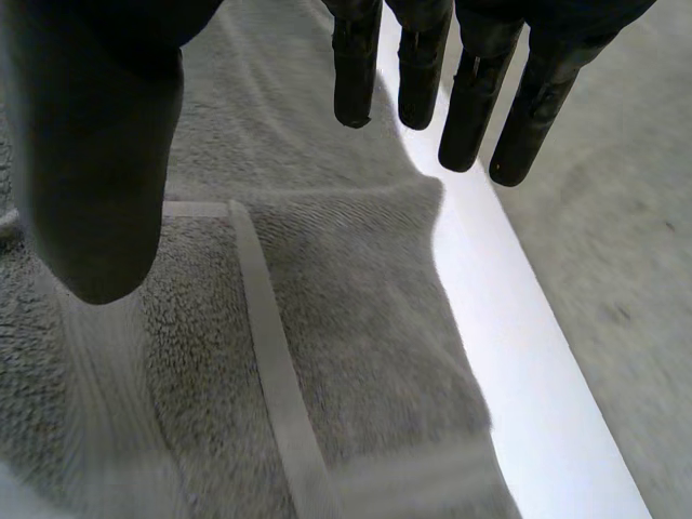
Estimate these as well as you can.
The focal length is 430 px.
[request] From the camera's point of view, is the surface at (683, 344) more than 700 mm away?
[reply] no
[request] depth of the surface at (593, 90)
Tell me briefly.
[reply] The camera is separated from the surface at (593, 90) by 578 mm.
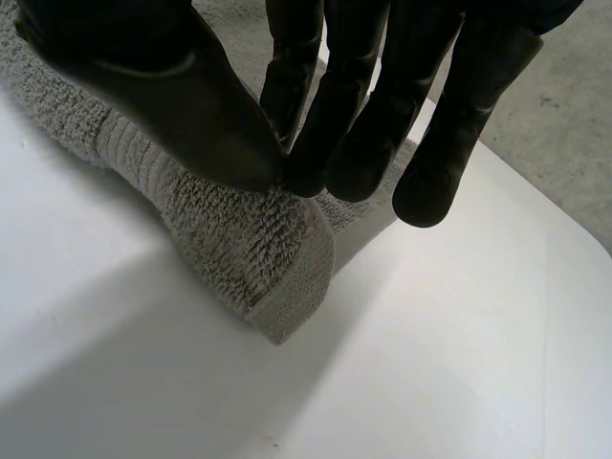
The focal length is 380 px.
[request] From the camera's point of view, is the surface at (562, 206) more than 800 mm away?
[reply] no
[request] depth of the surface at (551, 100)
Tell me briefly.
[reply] The camera is separated from the surface at (551, 100) by 582 mm.
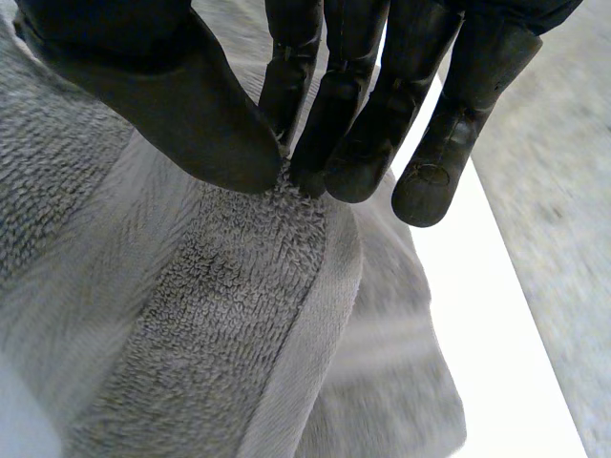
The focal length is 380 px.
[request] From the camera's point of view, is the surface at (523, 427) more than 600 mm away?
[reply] no
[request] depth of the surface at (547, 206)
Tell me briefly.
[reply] The camera is separated from the surface at (547, 206) by 515 mm.
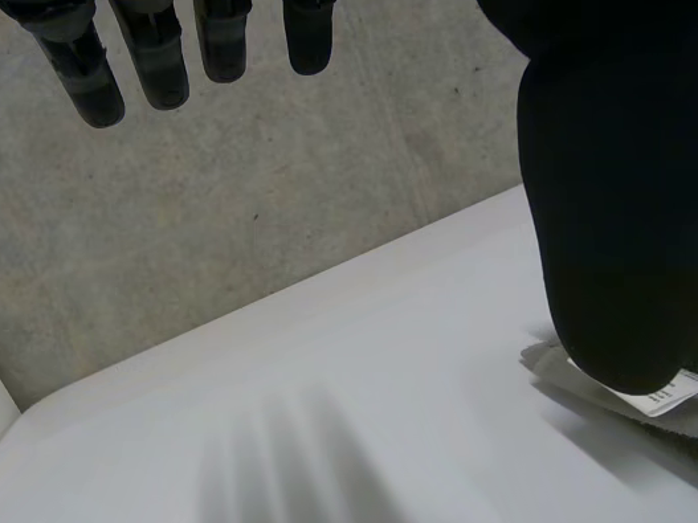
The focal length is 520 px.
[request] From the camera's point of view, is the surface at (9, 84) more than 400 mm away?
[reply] yes
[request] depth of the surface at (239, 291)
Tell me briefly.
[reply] The camera is separated from the surface at (239, 291) by 663 mm.
